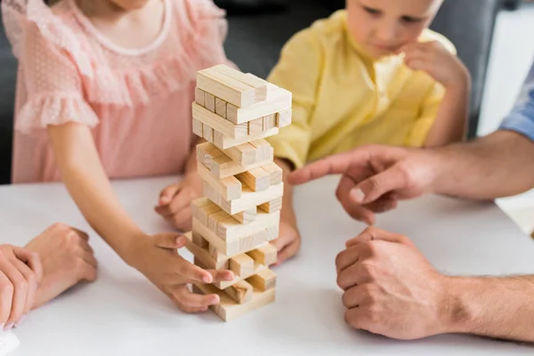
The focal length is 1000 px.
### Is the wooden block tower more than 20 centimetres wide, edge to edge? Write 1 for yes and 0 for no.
0

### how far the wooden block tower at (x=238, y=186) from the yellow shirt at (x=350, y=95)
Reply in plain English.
Estimated: 40.1 centimetres.

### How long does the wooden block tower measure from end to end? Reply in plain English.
That's around 24.3 centimetres.

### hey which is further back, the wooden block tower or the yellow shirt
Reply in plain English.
The yellow shirt, it's more distant.

